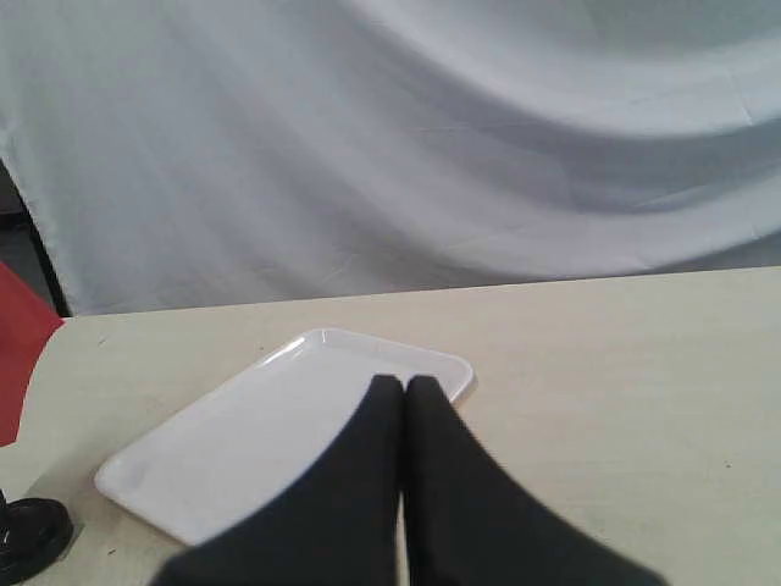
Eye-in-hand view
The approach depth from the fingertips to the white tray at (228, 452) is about twenty-nine centimetres.
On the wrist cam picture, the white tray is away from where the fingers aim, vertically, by twenty-two centimetres down.
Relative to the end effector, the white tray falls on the left.
